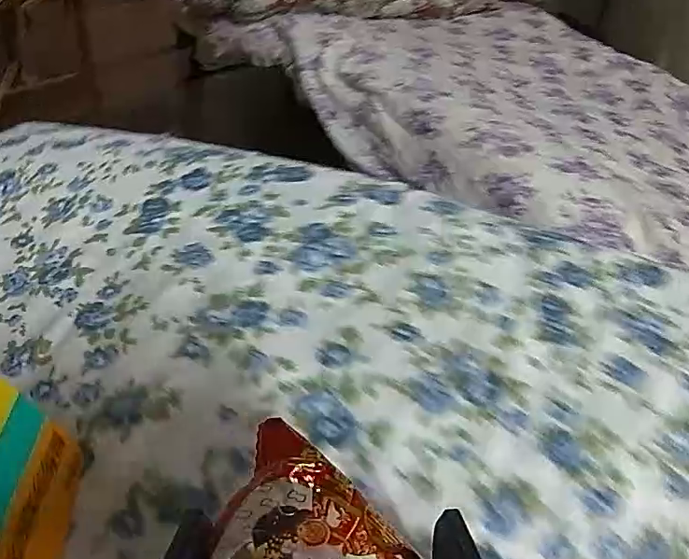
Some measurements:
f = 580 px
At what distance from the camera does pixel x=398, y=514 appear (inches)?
5.7 inches

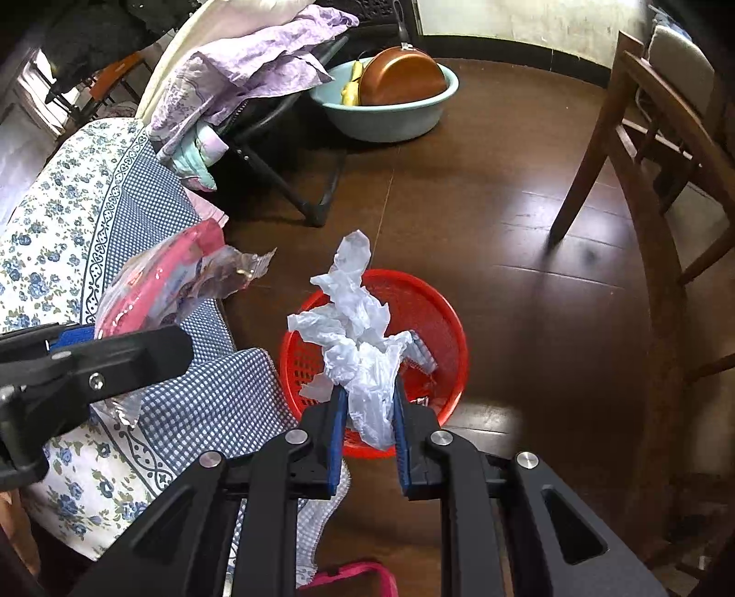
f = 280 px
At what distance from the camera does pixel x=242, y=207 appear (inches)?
27.2 inches

